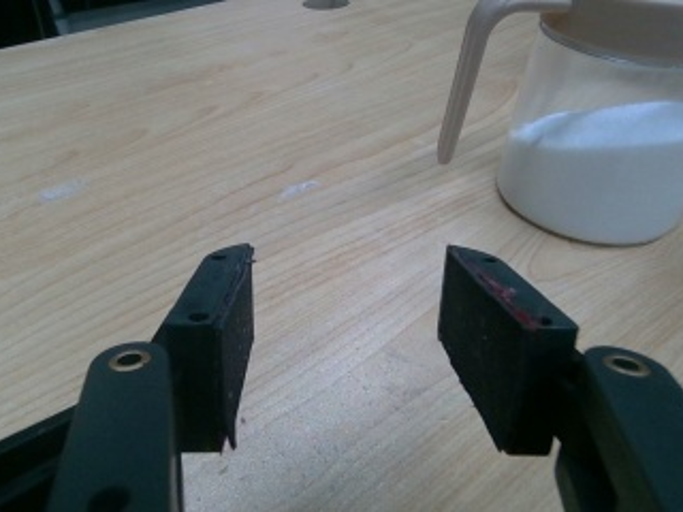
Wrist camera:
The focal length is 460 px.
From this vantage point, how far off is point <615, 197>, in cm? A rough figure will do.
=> roughly 19 cm
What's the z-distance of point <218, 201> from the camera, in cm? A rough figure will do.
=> roughly 22 cm
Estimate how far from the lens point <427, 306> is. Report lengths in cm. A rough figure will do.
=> roughly 18 cm
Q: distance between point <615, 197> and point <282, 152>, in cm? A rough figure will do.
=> roughly 16 cm
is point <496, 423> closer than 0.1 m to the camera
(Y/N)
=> Y
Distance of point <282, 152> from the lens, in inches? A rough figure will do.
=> roughly 10 in
